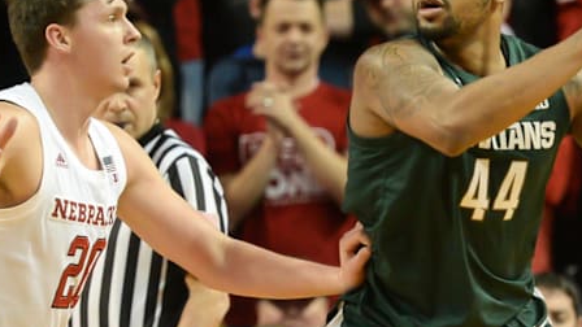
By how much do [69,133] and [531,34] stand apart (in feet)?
34.2

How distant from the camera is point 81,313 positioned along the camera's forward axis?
12.3 meters

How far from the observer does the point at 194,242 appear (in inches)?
437

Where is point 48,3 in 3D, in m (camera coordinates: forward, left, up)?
(10.32, 0.76, 0.50)

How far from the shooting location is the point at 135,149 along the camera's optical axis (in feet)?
36.7

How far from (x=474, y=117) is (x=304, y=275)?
4.62 ft

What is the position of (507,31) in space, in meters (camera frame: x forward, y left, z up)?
(19.50, -1.28, 0.78)

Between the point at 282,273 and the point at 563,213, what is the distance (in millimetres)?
8530

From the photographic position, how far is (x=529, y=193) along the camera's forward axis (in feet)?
35.0

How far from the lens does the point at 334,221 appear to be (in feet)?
59.4

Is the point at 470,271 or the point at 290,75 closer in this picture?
the point at 470,271

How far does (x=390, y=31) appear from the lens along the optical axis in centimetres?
1937

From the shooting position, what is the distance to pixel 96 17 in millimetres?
10412

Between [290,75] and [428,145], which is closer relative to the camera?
[428,145]

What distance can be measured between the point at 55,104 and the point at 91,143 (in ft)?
1.32

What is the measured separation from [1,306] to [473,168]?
1591 millimetres

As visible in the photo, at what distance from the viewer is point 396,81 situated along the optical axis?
33.7ft

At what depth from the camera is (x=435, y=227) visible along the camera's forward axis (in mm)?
10418

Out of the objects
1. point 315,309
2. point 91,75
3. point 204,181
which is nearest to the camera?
point 91,75

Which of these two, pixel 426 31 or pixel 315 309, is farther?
pixel 315 309

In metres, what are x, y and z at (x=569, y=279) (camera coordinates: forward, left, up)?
(18.31, -1.55, -0.65)

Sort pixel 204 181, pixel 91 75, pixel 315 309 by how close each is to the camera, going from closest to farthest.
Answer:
pixel 91 75, pixel 204 181, pixel 315 309

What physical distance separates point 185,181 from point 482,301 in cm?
233
